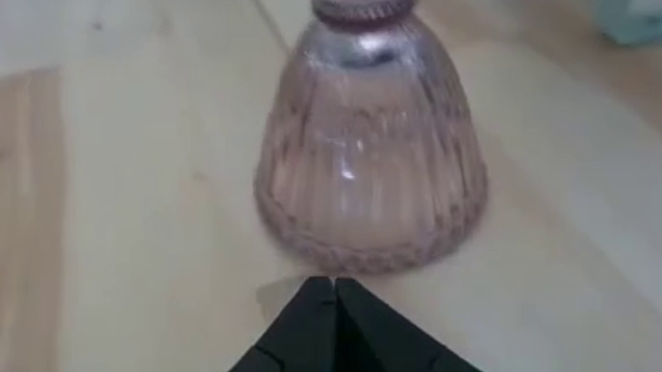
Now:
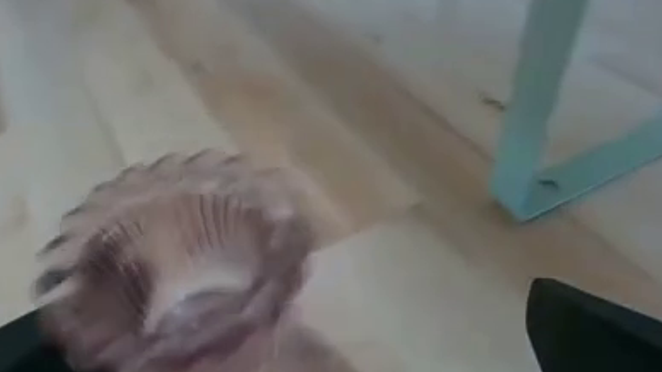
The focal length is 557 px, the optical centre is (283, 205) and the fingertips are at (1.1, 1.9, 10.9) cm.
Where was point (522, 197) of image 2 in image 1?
[622, 26]
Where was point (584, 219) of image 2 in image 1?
out of view
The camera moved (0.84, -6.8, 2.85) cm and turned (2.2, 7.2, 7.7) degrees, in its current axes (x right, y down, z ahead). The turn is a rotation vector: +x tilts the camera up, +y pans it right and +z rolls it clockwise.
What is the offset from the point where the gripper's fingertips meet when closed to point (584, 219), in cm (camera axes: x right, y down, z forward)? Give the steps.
In image 1: out of view, so can't triangulate
Estimated depth ~ 18.1 cm
Right of the camera = (x - centre x) * depth / focal length = (584 - 283) * 18.1 / 557 = 9.8 cm
Down from the camera = (y - centre y) * depth / focal length = (219 - 205) * 18.1 / 557 = 0.5 cm
Offset = (right, down, depth) - fingertips = (9.8, 0.5, 18.1) - (1.1, 1.9, 10.9) = (8.7, -1.4, 7.2) cm
If I closed now, would that point be between the fingertips? no
